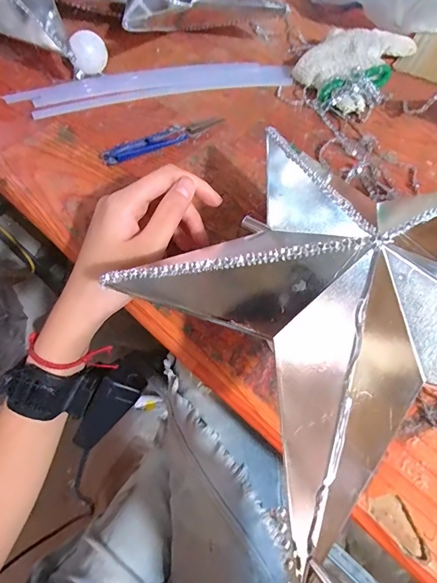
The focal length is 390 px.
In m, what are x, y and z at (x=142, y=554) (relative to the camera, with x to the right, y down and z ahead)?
(-0.070, 0.242, 0.359)

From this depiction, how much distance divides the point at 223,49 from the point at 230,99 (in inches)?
3.49

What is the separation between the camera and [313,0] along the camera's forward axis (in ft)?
1.523

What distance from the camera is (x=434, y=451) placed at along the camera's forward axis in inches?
9.21

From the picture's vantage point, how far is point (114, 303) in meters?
0.262

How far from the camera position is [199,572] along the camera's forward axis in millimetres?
320

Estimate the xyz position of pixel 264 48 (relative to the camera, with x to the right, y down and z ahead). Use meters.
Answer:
(0.053, -0.279, 0.448)

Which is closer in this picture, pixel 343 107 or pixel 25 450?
pixel 25 450

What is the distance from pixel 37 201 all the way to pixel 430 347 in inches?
12.55

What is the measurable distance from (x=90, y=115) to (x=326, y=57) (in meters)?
0.245

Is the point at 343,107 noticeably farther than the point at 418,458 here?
Yes

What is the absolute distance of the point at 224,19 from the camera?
450 millimetres

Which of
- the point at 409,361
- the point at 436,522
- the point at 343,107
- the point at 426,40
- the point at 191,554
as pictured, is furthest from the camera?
the point at 426,40

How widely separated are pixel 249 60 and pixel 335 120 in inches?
5.10

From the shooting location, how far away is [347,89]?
1.236 feet

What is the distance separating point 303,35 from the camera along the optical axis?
446 mm

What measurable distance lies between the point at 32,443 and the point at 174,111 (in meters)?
0.326

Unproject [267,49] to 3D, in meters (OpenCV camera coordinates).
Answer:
(0.056, -0.278, 0.447)

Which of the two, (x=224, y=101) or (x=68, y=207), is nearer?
(x=68, y=207)

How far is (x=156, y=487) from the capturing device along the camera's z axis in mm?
387

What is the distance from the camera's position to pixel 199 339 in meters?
0.272

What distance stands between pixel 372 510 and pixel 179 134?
0.334 meters

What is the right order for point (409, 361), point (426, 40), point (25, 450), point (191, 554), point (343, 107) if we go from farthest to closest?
1. point (426, 40)
2. point (343, 107)
3. point (191, 554)
4. point (25, 450)
5. point (409, 361)
